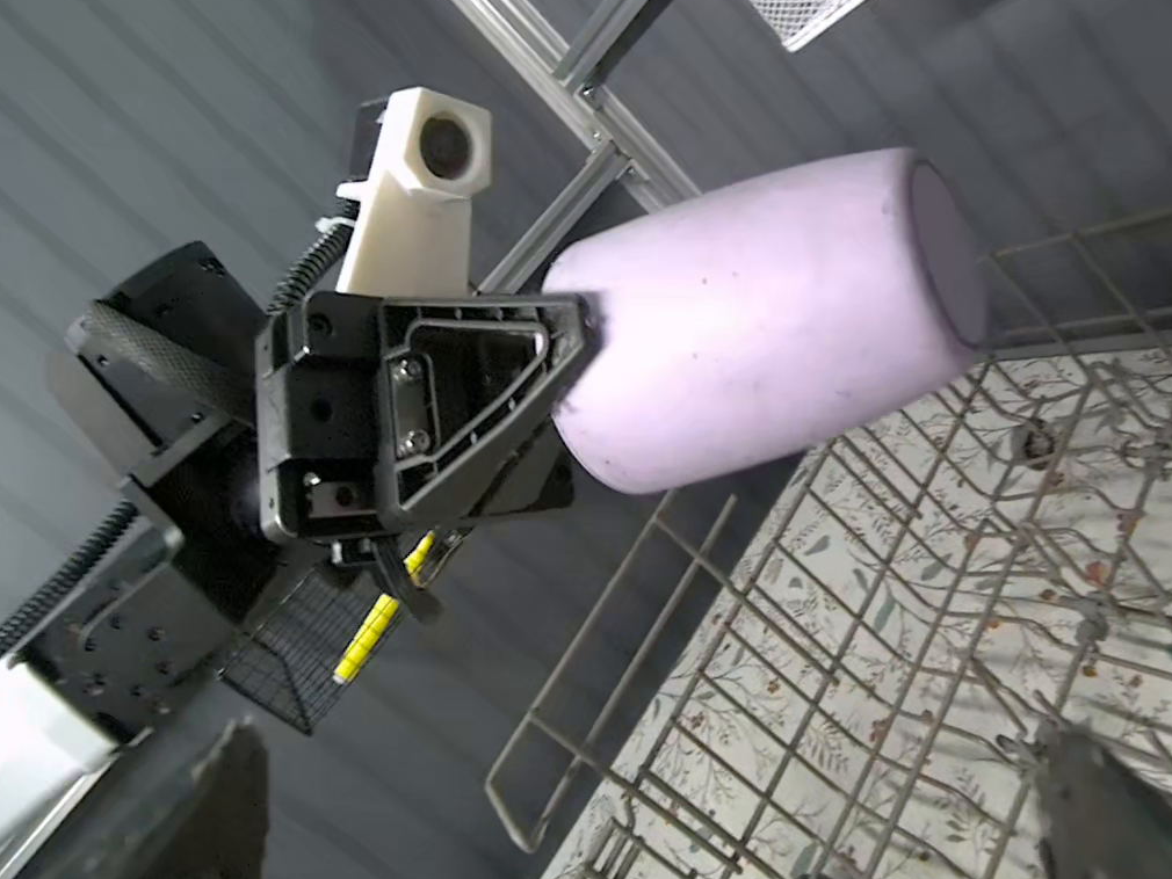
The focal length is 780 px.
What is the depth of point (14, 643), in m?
0.298
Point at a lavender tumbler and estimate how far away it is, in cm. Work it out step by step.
Position in the image: (791, 303)
Endpoints: (718, 191), (804, 448)
Size in the image = sqrt((804 - 718)^2 + (448 - 191)^2) = 271 px
Real size ≈ 6.6 cm
Distance from the camera = focal length * real size / size in the image = 780 * 6.6 / 271 = 19.0 cm
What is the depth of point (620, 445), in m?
0.211
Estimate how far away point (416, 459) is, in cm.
22.2
